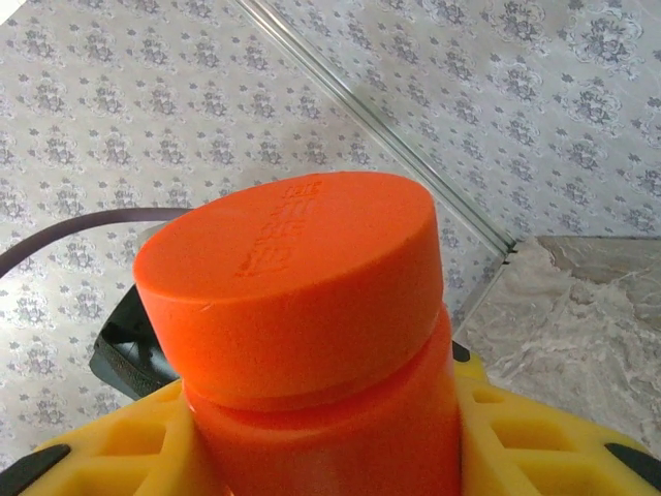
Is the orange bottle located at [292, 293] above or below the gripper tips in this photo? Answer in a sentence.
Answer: In the photo, the orange bottle located at [292, 293] is above the gripper tips.
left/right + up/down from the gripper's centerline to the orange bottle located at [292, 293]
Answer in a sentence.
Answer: Pointing the fingers straight at the orange bottle calls for a shift of 0.6 cm to the left and 4.5 cm up.
